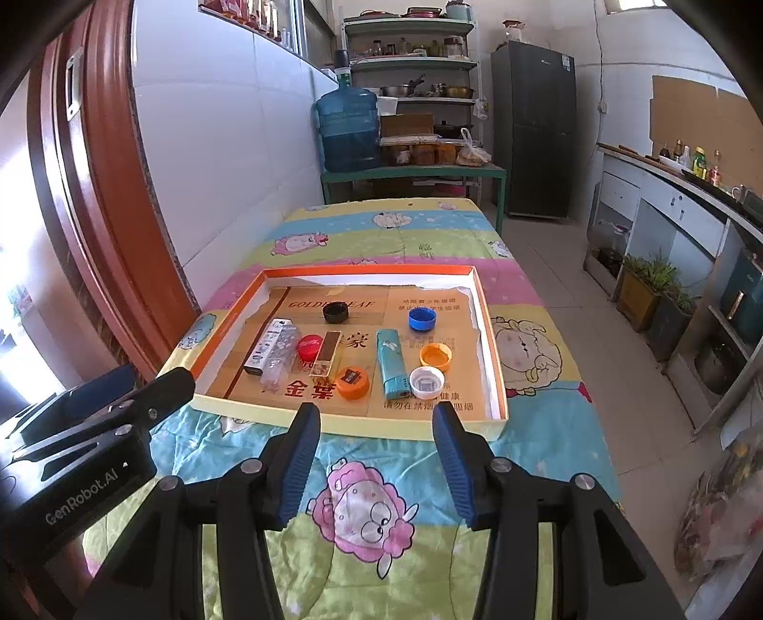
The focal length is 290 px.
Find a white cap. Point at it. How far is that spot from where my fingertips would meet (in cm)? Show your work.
Where the fingertips would meet: at (381, 414), depth: about 12.9 cm
White cap: at (427, 382), depth: about 25.6 cm
Ahead = object depth - fingertip depth = 25.6 - 12.9 = 12.7 cm
Right of the fingertips: about 4.3 cm
Down from the fingertips: about 0.7 cm
Total distance = sqrt(ahead^2 + right^2 + down^2) = sqrt(12.7^2 + 4.3^2 + 0.7^2) = 13.4 cm
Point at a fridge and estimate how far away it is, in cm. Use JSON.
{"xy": [544, 186], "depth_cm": 181.3}
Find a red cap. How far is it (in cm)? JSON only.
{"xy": [308, 347], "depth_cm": 29.4}
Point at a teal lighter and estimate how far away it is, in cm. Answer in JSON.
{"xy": [387, 341], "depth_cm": 29.0}
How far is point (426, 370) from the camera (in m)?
0.263
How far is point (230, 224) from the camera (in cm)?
48.3
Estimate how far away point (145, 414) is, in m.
0.091
